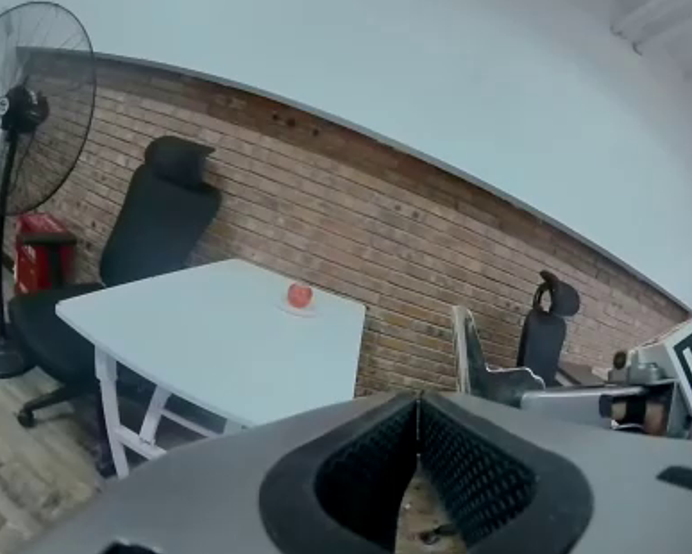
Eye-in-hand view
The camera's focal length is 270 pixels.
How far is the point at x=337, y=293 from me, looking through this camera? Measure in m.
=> 1.216m.
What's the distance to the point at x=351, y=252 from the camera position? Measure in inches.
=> 46.5in.
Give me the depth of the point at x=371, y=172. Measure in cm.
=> 111.3cm.
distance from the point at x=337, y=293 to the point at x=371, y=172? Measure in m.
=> 0.554m.
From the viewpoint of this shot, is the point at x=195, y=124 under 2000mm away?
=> Yep.
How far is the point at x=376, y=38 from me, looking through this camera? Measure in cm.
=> 88.7cm.
